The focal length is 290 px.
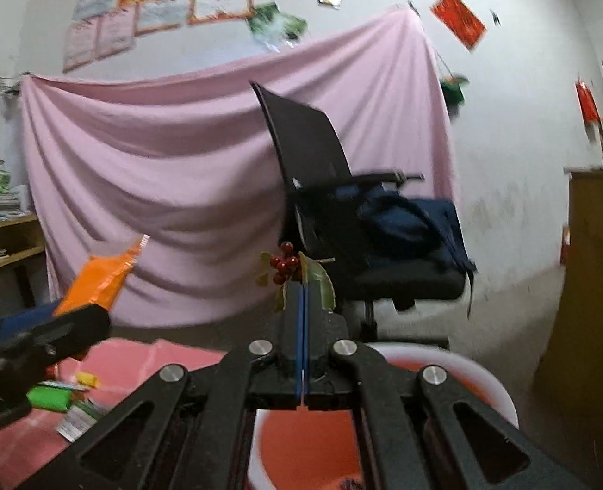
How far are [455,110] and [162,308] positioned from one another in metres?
1.56

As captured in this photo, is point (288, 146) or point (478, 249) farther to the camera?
point (478, 249)

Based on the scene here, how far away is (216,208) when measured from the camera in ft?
3.16

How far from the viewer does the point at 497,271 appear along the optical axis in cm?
134.2

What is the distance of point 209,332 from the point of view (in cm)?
108.1

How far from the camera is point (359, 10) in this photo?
37.36 inches

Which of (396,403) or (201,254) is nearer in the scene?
(396,403)

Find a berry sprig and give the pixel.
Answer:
[294, 271]

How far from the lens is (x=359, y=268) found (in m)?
0.58

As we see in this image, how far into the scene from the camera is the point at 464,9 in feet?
3.32

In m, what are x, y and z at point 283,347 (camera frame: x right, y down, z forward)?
(-0.006, 0.032, 0.084)

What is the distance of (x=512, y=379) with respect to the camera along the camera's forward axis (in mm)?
727

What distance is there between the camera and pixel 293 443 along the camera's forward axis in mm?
269

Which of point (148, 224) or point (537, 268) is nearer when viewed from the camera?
point (148, 224)

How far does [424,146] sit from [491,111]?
0.59 m

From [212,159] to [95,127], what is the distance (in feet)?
1.72

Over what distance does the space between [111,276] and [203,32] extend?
120.2cm

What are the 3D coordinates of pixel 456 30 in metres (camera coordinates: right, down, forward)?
(0.851, -1.135, 1.034)
